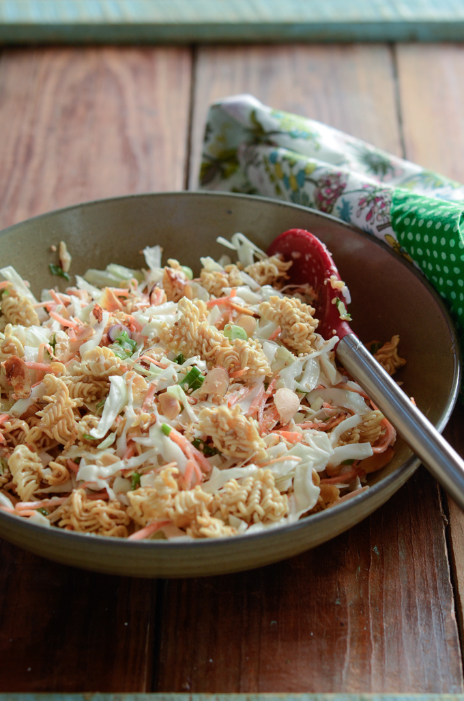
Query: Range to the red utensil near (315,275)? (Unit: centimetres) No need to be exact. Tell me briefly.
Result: 60 cm or so.
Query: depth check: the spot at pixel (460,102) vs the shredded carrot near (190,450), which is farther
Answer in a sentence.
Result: It's the spot at pixel (460,102).
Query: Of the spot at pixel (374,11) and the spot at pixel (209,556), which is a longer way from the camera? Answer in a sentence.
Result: The spot at pixel (374,11), it's more distant.
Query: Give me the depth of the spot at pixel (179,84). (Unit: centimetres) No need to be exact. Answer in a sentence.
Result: I'd estimate 85 cm.
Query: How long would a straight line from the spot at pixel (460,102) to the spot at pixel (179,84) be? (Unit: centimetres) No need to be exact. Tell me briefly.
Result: Roughly 24 cm.
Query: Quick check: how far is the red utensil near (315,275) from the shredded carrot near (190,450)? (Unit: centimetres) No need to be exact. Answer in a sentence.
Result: They're about 15 cm apart.
